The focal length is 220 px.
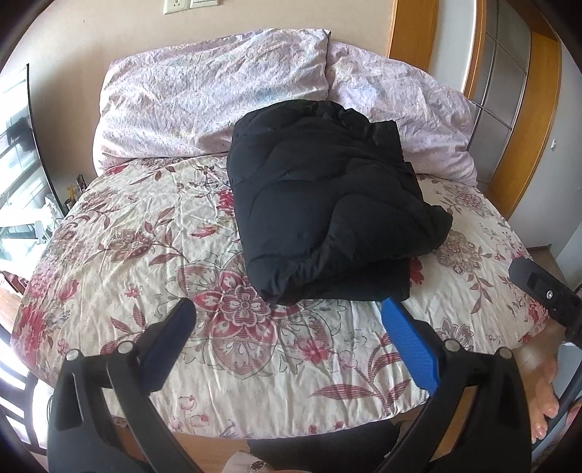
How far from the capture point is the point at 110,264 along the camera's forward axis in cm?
23.9

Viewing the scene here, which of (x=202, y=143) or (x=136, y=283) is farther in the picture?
(x=202, y=143)

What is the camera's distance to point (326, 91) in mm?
455

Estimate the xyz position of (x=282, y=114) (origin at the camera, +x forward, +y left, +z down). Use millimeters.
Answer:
(308, 12, -192)

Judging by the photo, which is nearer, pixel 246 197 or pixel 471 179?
pixel 246 197

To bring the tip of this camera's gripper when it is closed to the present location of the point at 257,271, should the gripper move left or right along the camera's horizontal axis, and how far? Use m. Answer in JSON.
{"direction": "left", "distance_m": 0.030}

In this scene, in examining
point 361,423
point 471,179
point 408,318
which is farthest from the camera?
point 471,179

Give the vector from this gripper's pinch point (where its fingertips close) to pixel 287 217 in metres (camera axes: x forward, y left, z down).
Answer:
(0.080, 0.002, -0.054)

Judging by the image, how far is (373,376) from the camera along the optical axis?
0.601 feet

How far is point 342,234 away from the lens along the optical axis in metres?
0.20

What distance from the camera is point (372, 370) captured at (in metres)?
0.19

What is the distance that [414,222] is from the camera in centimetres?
23.0

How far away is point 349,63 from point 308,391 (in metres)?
0.66

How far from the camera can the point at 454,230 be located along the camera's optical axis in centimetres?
37.6

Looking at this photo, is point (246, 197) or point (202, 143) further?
point (202, 143)

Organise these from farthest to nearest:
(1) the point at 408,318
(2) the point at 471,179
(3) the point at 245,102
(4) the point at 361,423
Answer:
(2) the point at 471,179, (3) the point at 245,102, (4) the point at 361,423, (1) the point at 408,318

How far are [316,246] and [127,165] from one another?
0.54m

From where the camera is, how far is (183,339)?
0.09 m

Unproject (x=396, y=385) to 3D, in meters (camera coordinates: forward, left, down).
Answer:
(0.174, -0.110, 0.152)

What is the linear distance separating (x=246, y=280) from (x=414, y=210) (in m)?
0.22

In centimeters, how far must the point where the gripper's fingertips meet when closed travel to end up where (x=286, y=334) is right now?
10.4

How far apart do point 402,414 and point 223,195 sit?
0.41m

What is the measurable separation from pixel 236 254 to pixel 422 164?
540 mm

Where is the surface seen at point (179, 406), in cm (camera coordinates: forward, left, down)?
(14.4, 10.3, 15.7)

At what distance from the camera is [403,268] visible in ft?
0.82

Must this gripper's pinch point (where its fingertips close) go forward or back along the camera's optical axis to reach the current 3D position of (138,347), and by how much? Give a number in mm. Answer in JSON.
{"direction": "back", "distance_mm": 68}

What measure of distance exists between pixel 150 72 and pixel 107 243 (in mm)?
441
